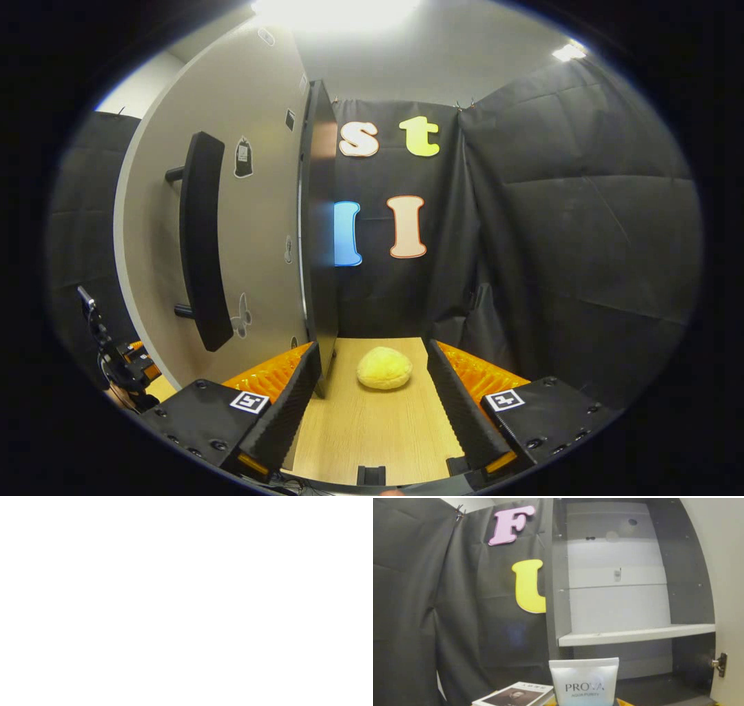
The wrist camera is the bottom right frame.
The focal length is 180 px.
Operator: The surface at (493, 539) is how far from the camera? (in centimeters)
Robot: 104.7 cm
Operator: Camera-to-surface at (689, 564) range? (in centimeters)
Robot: 41.5 cm
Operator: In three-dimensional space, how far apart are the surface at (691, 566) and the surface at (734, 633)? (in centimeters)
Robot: 26.7 cm
